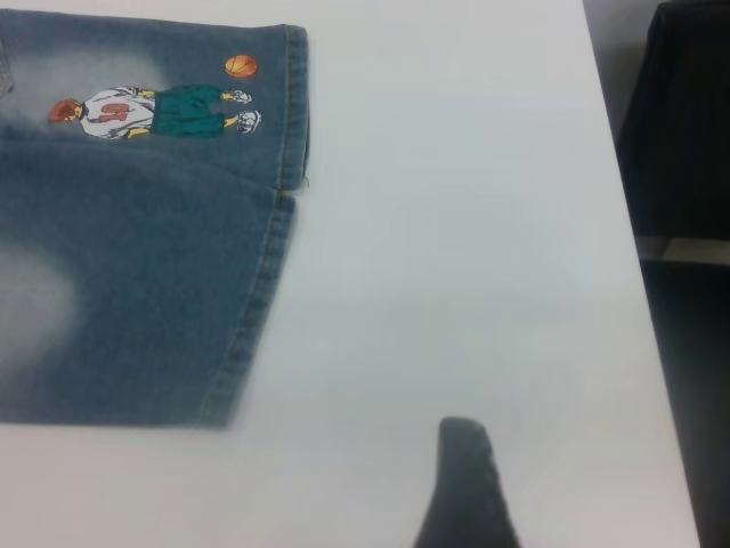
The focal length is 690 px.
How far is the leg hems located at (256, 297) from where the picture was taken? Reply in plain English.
Relative to the camera, the leg hems located at (256, 297) sits at a depth of 18.2 in.
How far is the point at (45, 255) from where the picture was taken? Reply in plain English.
Relative to the camera, the point at (45, 255) sits at a depth of 18.8 in.
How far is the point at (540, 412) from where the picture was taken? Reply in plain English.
Relative to the camera, the point at (540, 412) sits at a depth of 16.8 in.
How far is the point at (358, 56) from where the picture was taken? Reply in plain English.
Relative to the camera, the point at (358, 56) sits at a depth of 23.6 in.
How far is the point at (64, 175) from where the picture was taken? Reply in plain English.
Relative to the camera, the point at (64, 175) sits at a depth of 19.9 in.
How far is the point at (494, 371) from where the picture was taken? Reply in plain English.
Relative to the camera, the point at (494, 371) sits at a depth of 17.4 in.
